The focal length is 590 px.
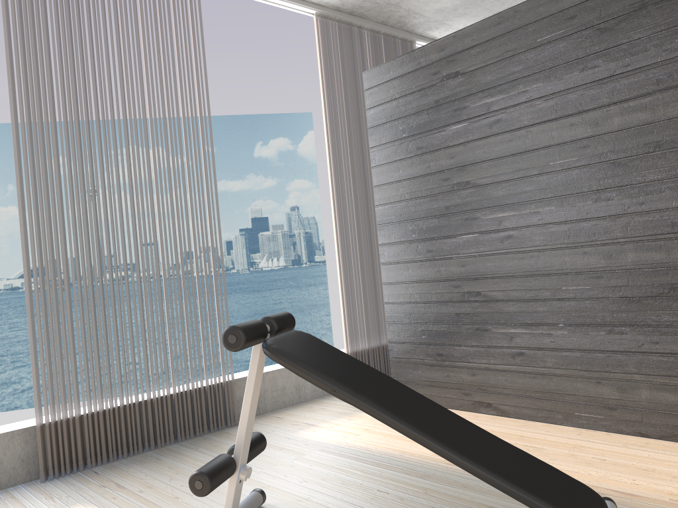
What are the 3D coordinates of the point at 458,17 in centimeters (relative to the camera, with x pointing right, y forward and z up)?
(94, 464, 187)

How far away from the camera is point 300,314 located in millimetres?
33034

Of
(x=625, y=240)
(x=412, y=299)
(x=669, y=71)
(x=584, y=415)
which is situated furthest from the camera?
(x=412, y=299)

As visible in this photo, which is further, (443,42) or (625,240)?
(443,42)

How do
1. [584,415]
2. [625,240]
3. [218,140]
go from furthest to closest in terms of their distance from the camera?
[218,140]
[584,415]
[625,240]

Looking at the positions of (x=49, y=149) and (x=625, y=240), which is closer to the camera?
(x=625, y=240)

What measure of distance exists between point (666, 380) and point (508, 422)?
2.69 feet

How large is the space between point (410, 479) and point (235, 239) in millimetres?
30661

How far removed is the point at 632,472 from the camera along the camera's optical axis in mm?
2267

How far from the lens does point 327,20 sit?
4303 millimetres

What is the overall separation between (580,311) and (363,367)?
136cm

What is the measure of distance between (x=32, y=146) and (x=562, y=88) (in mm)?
2615

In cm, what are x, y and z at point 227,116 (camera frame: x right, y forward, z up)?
(-620, 3260, 767)

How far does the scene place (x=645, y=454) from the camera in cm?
245

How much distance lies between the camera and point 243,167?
32691 millimetres

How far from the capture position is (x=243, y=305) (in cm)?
3239

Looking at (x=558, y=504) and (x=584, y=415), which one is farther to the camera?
(x=584, y=415)

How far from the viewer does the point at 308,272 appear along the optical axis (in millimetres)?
33219

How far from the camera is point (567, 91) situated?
9.27ft

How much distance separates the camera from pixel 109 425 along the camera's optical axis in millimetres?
3022

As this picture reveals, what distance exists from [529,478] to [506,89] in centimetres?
206

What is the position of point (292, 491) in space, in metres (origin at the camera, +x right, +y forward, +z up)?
(-0.19, 2.40, -0.97)

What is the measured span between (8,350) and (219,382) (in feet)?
102
